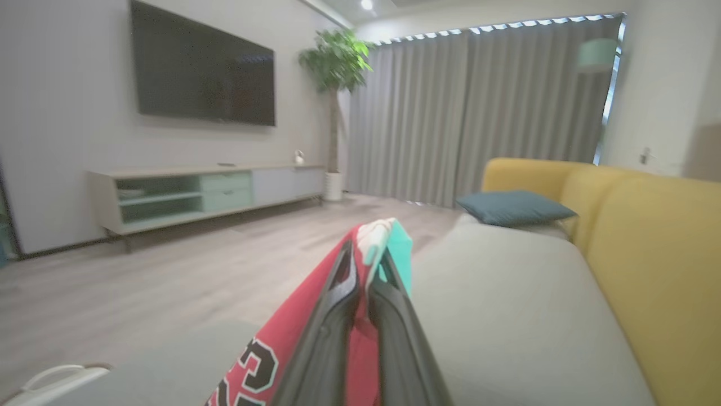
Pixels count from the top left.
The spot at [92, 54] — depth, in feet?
5.3 ft
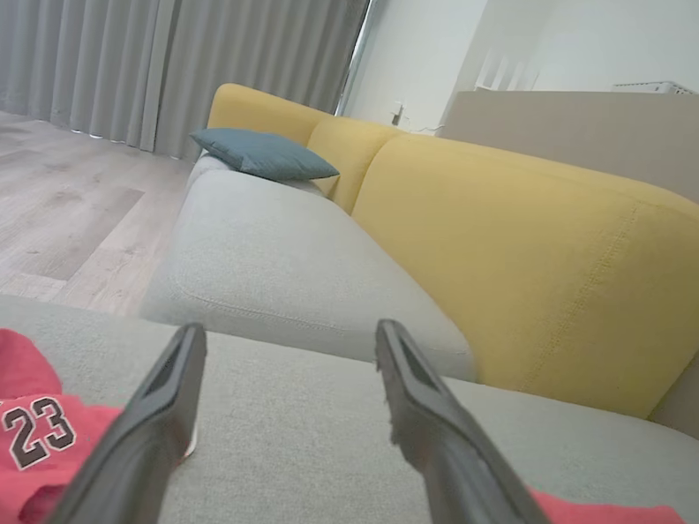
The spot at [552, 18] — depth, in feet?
6.1 ft
